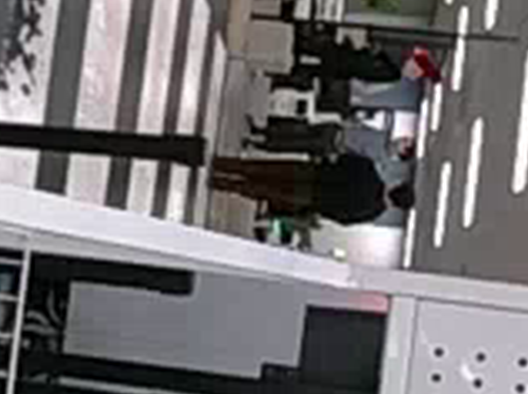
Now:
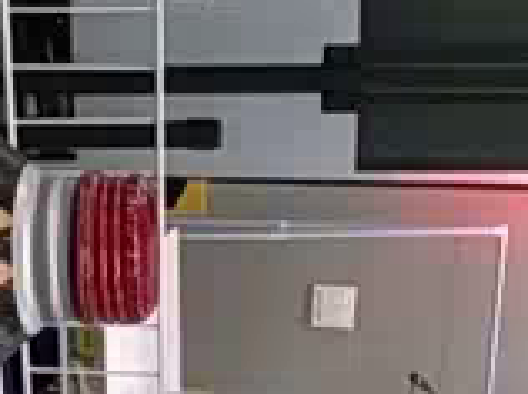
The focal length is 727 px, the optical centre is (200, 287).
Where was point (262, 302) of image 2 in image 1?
out of view
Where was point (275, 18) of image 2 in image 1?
[253, 302]
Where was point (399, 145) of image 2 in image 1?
out of view
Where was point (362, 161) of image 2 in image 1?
out of view
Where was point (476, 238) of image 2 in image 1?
out of view
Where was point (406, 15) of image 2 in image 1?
[340, 343]
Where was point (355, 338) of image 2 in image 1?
out of view
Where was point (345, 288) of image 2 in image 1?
out of view
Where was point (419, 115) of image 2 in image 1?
out of view
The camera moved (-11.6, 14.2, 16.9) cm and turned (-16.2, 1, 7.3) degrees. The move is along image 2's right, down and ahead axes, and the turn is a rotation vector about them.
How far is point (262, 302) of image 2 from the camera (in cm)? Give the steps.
In image 1: out of view, so can't triangulate
Depth ≈ 208.0 cm
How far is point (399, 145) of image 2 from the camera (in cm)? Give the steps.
In image 1: out of view, so can't triangulate
Depth ≈ 129.0 cm
